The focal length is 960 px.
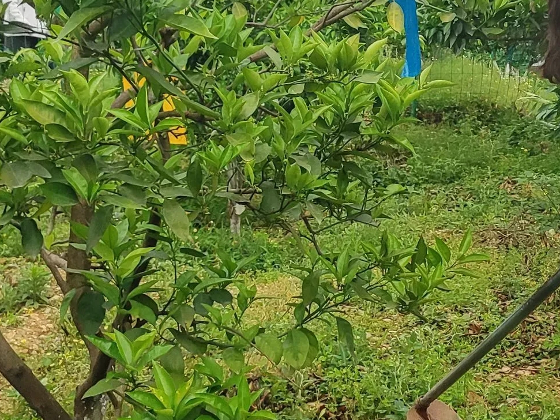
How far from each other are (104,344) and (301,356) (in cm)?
46

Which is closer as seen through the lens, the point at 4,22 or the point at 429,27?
the point at 4,22

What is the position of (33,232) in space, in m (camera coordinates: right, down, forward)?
(-0.51, 0.04, 2.09)

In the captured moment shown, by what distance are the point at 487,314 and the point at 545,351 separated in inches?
15.9

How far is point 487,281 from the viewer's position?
472 centimetres

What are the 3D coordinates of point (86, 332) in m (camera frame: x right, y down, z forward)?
(-0.44, 0.28, 2.31)

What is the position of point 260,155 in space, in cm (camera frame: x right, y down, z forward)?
(-4, -11, 197)

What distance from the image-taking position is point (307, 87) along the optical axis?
7.08 ft

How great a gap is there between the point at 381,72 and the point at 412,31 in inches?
134

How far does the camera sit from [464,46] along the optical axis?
3682 mm

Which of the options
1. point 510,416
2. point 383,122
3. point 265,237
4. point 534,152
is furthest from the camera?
point 534,152

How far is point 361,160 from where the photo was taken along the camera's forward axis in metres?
2.29

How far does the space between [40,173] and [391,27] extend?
46.9 inches

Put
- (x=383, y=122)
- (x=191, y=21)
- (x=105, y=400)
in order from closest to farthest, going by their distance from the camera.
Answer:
(x=191, y=21)
(x=383, y=122)
(x=105, y=400)

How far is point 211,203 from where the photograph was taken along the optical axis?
2.11 meters

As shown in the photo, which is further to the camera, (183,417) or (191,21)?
(183,417)

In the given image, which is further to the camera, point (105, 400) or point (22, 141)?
point (105, 400)

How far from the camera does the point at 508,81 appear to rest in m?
9.89

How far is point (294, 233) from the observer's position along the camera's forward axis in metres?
2.38

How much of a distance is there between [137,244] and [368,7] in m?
0.93

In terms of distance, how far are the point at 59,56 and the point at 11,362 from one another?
800mm

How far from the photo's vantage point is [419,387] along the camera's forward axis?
3.53 meters

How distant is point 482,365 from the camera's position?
3918 mm
